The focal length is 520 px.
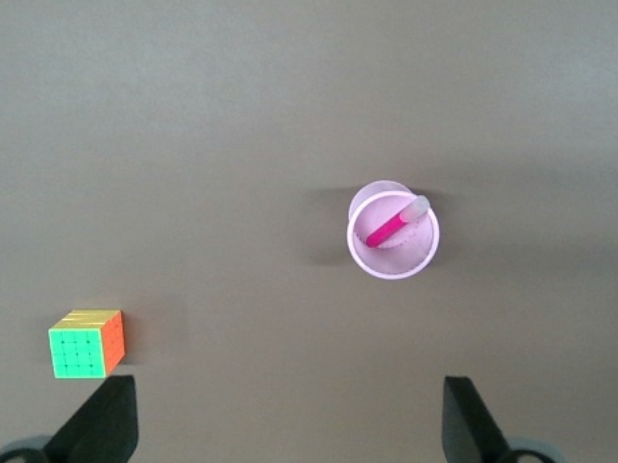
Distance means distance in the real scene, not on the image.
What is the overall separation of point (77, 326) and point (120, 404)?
51.7 cm

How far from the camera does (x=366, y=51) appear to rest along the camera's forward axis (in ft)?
1.863

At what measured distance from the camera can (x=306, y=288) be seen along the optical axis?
0.632 m

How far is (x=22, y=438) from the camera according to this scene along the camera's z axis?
27.35 inches

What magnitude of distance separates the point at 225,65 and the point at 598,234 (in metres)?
0.473

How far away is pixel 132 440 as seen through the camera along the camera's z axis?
0.158 m

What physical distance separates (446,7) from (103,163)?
0.426 m

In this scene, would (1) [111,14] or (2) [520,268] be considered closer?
(1) [111,14]

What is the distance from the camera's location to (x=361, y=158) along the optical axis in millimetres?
594

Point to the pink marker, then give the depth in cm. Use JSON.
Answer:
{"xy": [393, 228], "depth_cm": 54.8}

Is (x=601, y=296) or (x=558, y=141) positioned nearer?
(x=558, y=141)

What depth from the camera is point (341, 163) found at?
59.7 centimetres

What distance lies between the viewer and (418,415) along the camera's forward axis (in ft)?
2.172

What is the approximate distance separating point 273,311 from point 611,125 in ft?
1.464

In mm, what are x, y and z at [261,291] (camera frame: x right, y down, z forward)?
(-57, 72, 635)

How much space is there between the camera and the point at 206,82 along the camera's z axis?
584mm

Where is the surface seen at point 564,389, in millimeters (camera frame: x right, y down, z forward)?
(319, 197, 646)
